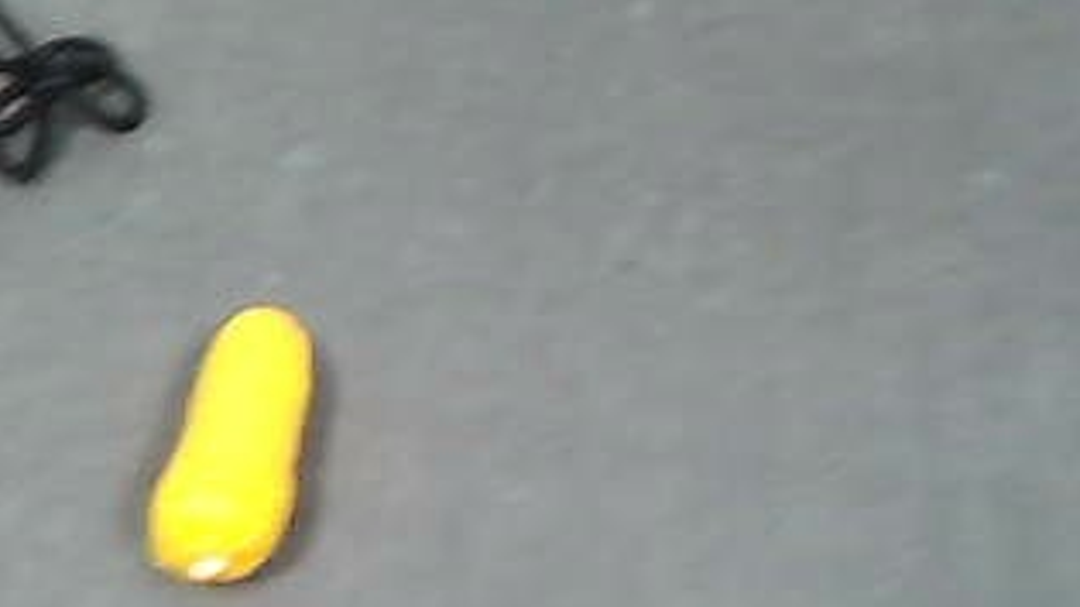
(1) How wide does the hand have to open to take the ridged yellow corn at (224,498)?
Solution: 4cm.
